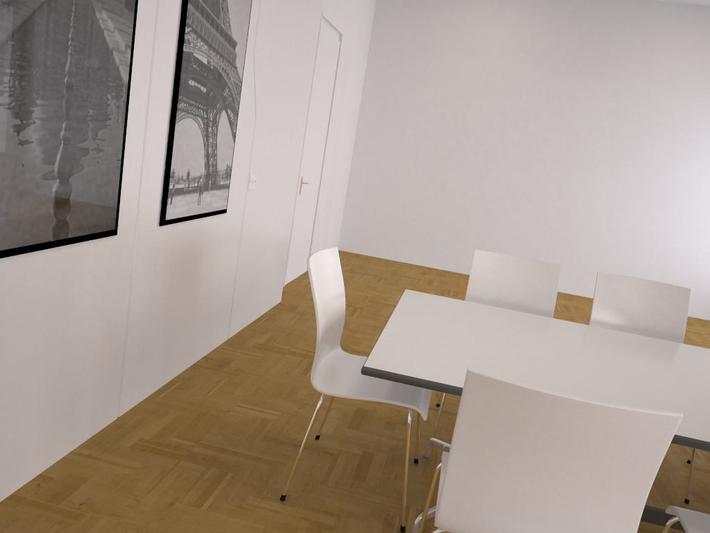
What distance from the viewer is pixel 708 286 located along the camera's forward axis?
7288mm

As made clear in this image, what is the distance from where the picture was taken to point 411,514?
2431 mm

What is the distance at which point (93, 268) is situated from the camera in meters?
2.41

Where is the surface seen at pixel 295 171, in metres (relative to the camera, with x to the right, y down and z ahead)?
(-0.48, -0.65, 4.88)

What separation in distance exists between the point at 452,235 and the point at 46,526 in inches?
247

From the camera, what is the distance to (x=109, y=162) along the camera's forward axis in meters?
2.35

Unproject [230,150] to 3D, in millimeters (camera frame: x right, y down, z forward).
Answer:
(-704, -584, 3480)

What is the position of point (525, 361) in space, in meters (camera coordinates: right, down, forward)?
(0.61, 0.39, 2.22)

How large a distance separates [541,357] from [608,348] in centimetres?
46

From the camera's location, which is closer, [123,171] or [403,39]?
[123,171]

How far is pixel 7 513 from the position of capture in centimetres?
207

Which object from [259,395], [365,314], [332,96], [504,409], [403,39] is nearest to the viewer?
[504,409]

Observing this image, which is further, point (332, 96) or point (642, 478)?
point (332, 96)

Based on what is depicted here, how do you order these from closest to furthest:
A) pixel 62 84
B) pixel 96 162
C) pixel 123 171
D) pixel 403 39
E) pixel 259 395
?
pixel 62 84, pixel 96 162, pixel 123 171, pixel 259 395, pixel 403 39

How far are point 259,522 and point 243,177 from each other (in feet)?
7.10

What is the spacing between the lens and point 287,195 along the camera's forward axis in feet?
15.8

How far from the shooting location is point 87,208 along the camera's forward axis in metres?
2.27

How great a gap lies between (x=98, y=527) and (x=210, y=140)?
1.89 meters

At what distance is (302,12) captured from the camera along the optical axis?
4341mm

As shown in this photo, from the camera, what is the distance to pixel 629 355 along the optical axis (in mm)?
2519

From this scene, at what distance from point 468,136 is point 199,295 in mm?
4969

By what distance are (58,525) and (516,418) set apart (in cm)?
159
